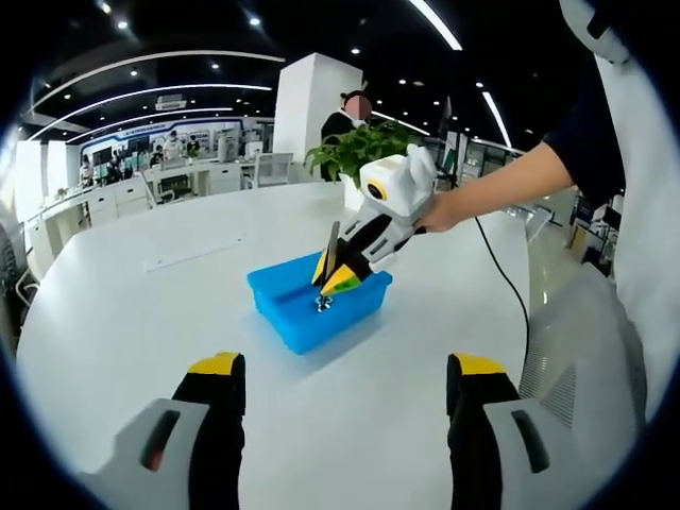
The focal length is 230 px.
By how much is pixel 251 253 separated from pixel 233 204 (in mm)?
439

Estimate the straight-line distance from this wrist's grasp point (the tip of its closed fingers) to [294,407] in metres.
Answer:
0.12

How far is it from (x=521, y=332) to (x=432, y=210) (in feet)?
0.87

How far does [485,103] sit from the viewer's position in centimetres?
308.5

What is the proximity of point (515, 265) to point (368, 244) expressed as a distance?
0.54 meters

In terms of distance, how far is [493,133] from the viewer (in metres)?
3.98

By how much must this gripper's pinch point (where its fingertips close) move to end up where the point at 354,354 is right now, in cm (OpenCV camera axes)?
(0.8, 5.7, 12.9)

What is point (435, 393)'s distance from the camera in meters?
0.20

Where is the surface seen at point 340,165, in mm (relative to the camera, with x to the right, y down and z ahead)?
(-12, -287, 672)

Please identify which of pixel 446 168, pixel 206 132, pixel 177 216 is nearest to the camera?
pixel 177 216

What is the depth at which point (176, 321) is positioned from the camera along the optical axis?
0.24 metres

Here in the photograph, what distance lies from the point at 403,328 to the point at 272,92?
6018mm

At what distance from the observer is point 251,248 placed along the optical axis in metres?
0.46

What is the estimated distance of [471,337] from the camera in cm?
27.5

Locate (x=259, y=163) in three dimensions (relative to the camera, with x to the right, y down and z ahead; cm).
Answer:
(-98.5, -107.9, 232.7)

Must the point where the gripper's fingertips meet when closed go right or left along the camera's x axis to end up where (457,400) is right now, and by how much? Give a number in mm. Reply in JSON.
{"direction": "right", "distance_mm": 44}

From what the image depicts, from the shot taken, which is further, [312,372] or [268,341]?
[268,341]

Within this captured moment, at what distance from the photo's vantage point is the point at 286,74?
2.88m

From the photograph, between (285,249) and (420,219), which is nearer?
(420,219)

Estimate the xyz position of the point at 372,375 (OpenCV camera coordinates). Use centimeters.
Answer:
(3.0, 13.0, 21.8)

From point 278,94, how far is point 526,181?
4.25 m

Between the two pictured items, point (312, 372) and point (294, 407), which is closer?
point (294, 407)

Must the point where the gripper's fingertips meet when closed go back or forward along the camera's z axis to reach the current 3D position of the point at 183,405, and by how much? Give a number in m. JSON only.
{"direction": "back", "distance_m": 0.069}

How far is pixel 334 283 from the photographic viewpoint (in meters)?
0.26

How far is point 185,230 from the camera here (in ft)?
1.69

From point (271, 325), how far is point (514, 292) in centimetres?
48.6

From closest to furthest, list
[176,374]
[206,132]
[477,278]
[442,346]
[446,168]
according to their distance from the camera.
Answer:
[176,374] < [442,346] < [477,278] < [446,168] < [206,132]
